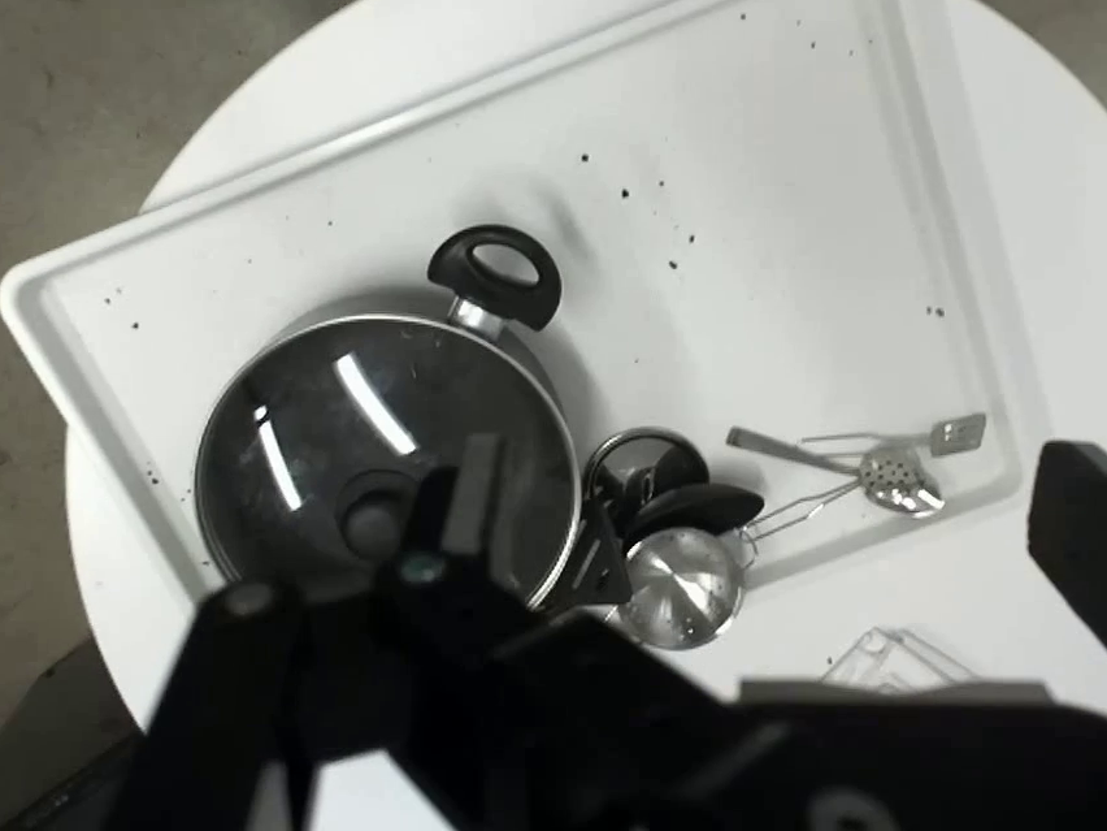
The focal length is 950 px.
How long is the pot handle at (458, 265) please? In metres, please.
0.078 m or so.
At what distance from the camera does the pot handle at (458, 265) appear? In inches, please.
Roughly 22.9 in from the viewpoint.
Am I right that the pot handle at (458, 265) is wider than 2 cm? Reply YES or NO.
YES.
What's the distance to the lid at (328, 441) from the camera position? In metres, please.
Maybe 0.649 m.
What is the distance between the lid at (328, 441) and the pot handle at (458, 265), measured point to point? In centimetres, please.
Roughly 16.4 cm.
